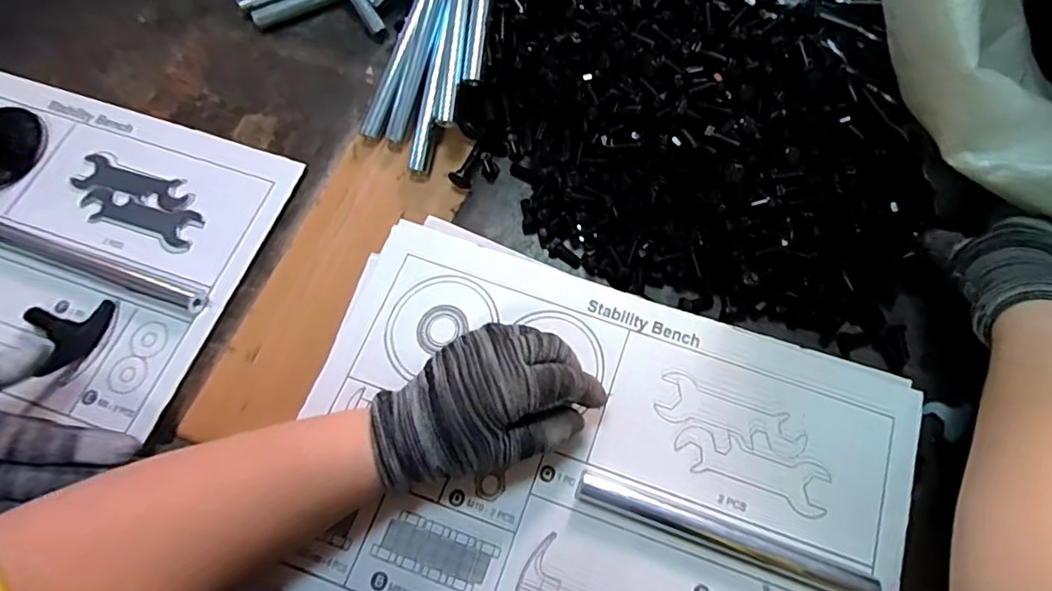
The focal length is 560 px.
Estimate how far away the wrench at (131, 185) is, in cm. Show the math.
Edges: (72, 178), (188, 204)
Real span across the view ≈ 9.0 cm
Span in the image = √((188 − 72)² + (204 − 178)²) = 119 px
Depth = focal length × real span ÷ span in the image = 560 × 9.0 ÷ 119 = 42.4 cm
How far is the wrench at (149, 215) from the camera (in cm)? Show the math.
Edges: (82, 198), (200, 227)
Real span across the view ≈ 9.0 cm
Span in the image = √((200 − 82)² + (227 − 198)²) = 122 px
Depth = focal length × real span ÷ span in the image = 560 × 9.0 ÷ 122 = 41.3 cm
